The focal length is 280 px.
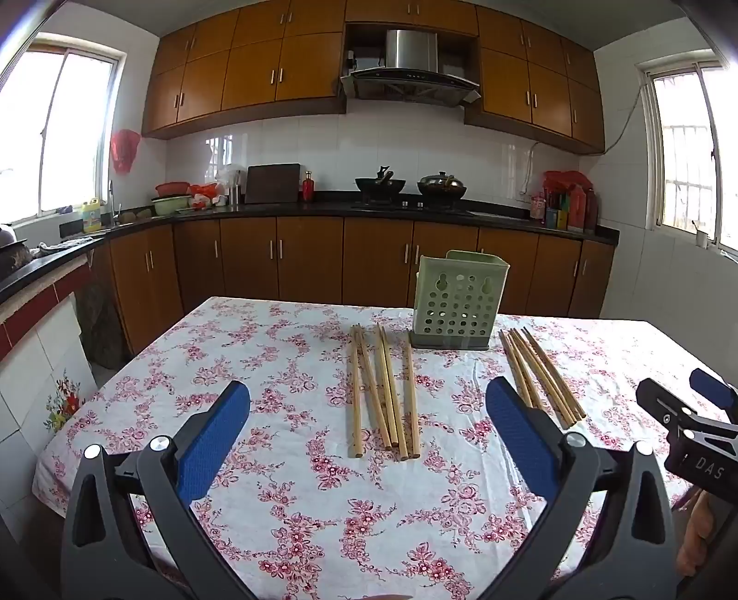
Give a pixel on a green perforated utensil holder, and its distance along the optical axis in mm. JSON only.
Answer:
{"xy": [457, 300], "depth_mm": 397}

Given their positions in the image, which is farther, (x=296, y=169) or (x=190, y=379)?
(x=296, y=169)

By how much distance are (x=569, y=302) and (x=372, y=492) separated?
6.488 ft

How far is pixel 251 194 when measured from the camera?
187.3cm

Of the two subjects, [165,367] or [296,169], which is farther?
[296,169]

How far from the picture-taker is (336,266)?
157.2 cm

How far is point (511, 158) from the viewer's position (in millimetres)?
1814

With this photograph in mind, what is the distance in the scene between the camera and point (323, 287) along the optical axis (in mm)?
1618

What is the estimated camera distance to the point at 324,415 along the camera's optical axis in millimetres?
283

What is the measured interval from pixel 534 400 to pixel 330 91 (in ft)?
5.945

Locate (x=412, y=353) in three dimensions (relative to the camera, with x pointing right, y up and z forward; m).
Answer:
(0.065, -0.079, 0.414)

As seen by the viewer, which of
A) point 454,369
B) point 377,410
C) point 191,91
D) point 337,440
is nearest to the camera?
point 337,440

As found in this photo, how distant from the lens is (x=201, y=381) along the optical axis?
0.305 metres

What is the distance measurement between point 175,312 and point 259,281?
2.221 feet

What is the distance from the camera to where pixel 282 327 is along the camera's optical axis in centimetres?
46.2

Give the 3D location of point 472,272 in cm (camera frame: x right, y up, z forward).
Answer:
(14.4, 3.8, 37.8)

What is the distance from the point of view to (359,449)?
0.237 meters

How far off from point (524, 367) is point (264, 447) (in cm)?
35.7
